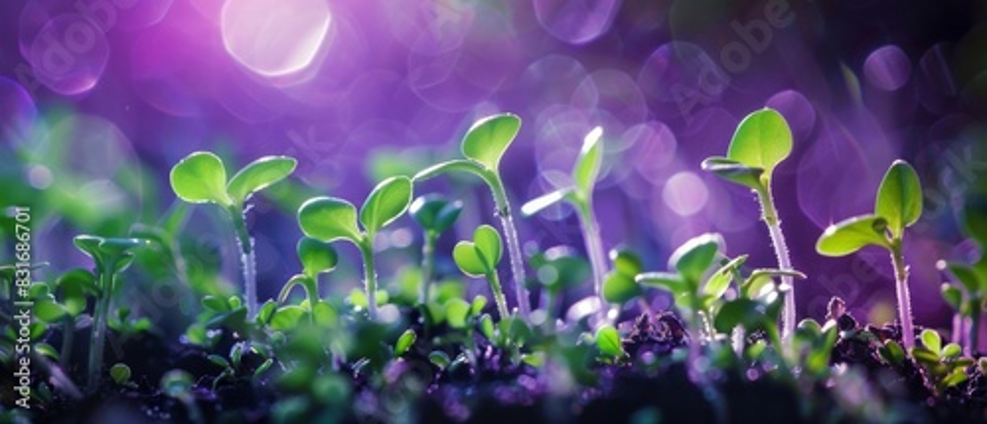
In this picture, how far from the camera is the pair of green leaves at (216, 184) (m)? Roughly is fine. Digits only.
0.19
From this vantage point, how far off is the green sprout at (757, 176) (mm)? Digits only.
171
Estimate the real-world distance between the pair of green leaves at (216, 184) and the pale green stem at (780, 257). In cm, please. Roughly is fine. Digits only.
9
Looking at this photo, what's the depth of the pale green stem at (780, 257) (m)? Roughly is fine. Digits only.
0.19
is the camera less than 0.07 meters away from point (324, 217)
no
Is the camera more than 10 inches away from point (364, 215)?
no
